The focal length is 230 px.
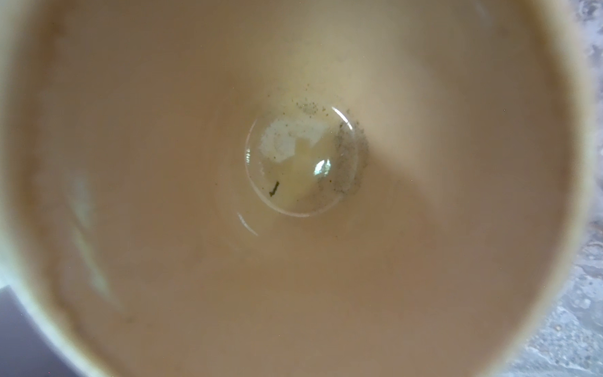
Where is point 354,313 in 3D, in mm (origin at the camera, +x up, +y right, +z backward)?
(-37, 17, -73)

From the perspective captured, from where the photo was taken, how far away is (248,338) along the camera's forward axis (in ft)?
0.223

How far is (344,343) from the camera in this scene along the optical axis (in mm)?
66

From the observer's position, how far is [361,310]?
7.3 cm

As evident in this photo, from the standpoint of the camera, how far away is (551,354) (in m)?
0.144

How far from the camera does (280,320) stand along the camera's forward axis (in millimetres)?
74

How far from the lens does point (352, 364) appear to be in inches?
2.47

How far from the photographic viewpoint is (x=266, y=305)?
0.078 m

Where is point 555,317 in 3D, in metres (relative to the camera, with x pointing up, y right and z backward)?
(-0.074, 0.157, -0.139)

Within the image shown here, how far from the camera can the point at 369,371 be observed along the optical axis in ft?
0.201

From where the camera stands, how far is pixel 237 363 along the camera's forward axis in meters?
0.062
